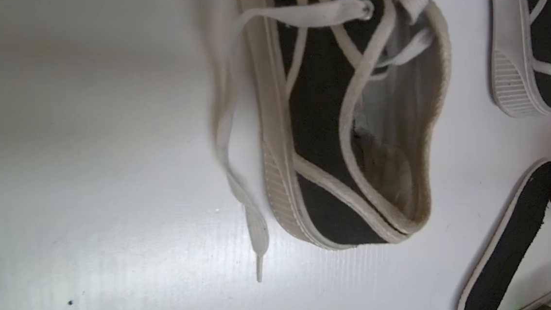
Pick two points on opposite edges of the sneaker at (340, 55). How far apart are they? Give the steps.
Real size ≈ 9.8 cm
Edges: (253, 61), (449, 48)
Apparent size = sqrt((449 - 253)^2 + (61 - 48)^2) = 196 px
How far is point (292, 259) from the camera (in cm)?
22.7
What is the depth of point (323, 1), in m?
0.148
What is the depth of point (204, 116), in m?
0.181
